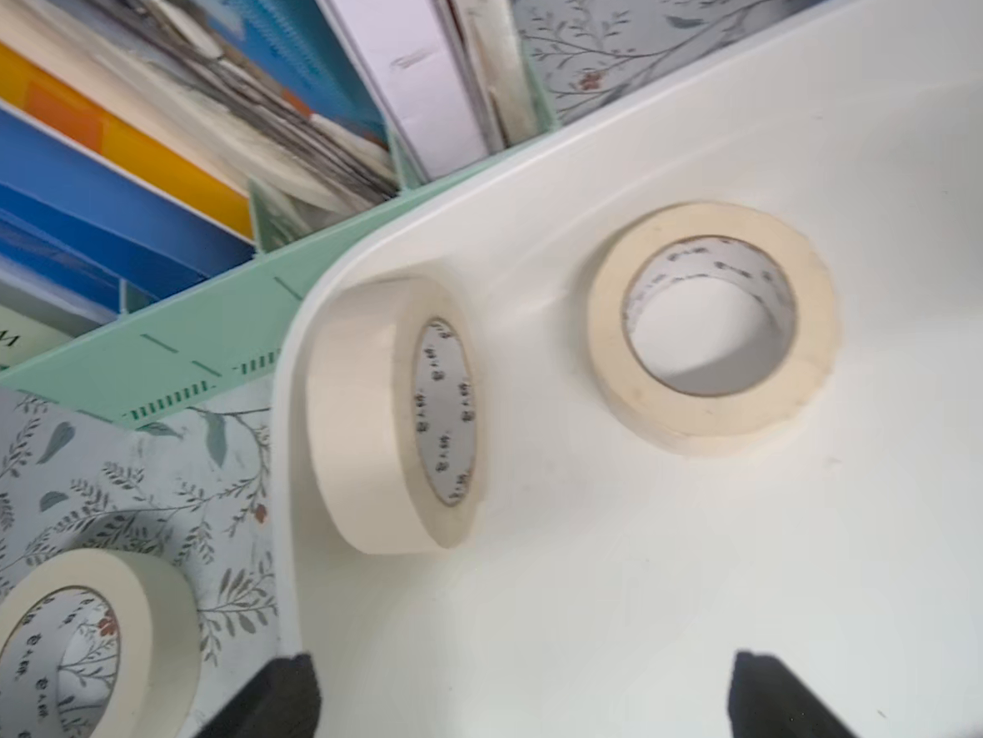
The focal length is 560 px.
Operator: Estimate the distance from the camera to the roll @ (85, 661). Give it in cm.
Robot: About 32.7 cm
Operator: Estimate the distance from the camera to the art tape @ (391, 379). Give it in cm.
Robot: About 21.1 cm
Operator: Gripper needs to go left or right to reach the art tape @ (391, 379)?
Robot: Left
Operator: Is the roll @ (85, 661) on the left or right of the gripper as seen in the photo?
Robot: Left
